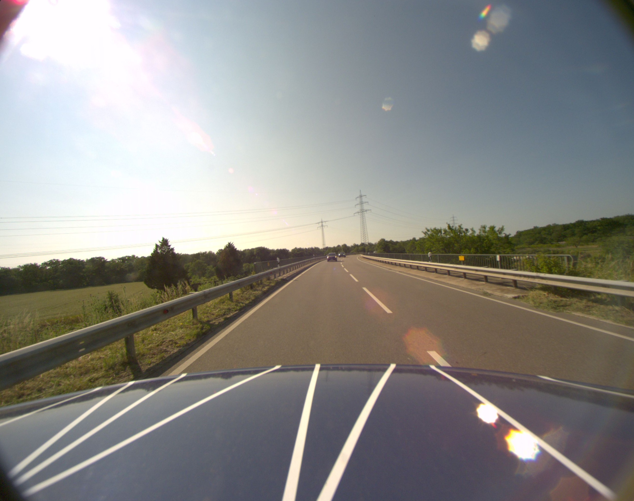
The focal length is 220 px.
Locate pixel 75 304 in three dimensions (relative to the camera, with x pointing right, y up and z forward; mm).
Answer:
(-57985, -12241, 53265)

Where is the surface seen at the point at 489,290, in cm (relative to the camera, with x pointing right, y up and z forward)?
(615, -134, 799)

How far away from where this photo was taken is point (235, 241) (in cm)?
6522

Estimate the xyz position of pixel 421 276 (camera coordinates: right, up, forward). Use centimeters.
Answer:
(595, -136, 1289)

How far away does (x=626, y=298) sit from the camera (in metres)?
4.35

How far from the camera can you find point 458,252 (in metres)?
26.9

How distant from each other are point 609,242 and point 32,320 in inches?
4761

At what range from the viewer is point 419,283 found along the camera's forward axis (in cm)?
1090

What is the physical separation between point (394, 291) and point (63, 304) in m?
79.9

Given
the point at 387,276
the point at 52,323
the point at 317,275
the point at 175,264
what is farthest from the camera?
the point at 175,264

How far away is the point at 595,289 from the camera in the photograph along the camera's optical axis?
4.78 metres

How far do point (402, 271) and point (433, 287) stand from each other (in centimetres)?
676

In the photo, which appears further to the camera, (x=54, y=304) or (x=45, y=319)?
(x=54, y=304)

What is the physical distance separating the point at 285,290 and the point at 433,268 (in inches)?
323

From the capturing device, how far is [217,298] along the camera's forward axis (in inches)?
233

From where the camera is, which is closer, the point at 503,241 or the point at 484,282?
the point at 484,282

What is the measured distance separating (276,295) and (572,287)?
27.8ft

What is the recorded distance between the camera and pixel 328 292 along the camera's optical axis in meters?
9.15

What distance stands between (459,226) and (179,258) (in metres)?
59.3

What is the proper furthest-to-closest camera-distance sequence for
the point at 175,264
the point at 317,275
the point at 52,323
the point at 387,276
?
the point at 175,264 > the point at 52,323 > the point at 317,275 > the point at 387,276

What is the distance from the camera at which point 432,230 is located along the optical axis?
97.2 feet

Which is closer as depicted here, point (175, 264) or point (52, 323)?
point (52, 323)

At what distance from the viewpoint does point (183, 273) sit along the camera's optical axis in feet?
177
